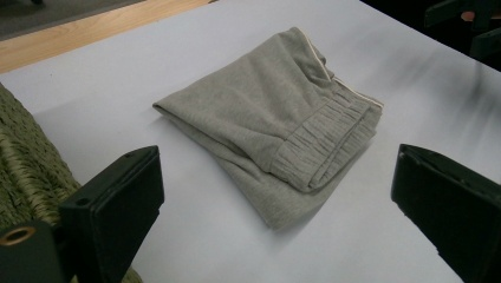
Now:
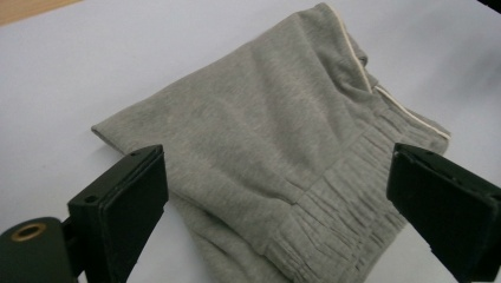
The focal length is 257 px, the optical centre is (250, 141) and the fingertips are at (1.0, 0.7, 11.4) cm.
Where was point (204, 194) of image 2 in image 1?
[231, 133]
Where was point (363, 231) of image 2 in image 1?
[328, 154]
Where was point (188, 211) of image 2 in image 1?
[220, 148]
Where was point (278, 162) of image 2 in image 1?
[273, 120]
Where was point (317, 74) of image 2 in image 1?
[294, 70]
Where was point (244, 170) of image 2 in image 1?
[252, 124]
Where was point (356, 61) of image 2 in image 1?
[318, 61]
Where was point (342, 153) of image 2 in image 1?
[312, 113]
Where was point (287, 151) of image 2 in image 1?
[278, 114]
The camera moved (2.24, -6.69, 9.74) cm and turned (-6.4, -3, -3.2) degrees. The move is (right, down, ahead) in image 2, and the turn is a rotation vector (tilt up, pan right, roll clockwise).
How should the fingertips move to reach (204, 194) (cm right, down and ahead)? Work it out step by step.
Match in image 1: (231, 133)
Lens distortion: small
Corrected for the turn = (231, 133) rotated by (6.4, 3, 3.2) degrees = (246, 103)
Disparity in y = 103 - 194 = -91 px
Pixels from centre = 103 - 141 = -38 px
Depth = (focal length * move down - pixels from centre * move ahead) / disparity = (257 * (-6.69) - (-38) * 9.74) / (-91) = (-1719.33 - (-370.12)) / (-91) = -1349.21 / (-91) = 14.8 cm
Right of the camera = (x - centre x) * depth / focal length = (204 - 250) * 14.8 / 257 = -2.6 cm
Down from the camera = (y - centre y) * depth / focal length = (194 - 141) * 14.8 / 257 = 3.1 cm
From the fingertips = (right, down, depth) - fingertips = (-2.6, 3.1, 14.8) - (1.0, 0.7, 11.4) = (-3.6, 2.4, 3.4) cm
Is that point where the fingertips would close? no
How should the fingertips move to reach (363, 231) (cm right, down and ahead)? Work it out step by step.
Match in image 1: (328, 154)
Lens distortion: small
Corrected for the turn = (328, 154) rotated by (6.4, 3, 3.2) degrees = (343, 130)
Disparity in y = 130 - 231 = -101 px
Pixels from centre = 130 - 141 = -11 px
Depth = (focal length * move down - pixels from centre * move ahead) / disparity = (257 * (-6.69) - (-11) * 9.74) / (-101) = (-1719.33 - (-107.14)) / (-101) = -1612.19 / (-101) = 16.0 cm
Right of the camera = (x - centre x) * depth / focal length = (363 - 250) * 16.0 / 257 = 7.0 cm
Down from the camera = (y - centre y) * depth / focal length = (231 - 141) * 16.0 / 257 = 5.6 cm
From the fingertips = (right, down, depth) - fingertips = (7.0, 5.6, 16.0) - (1.0, 0.7, 11.4) = (6.0, 4.9, 4.6) cm
Is that point where the fingertips would close? no
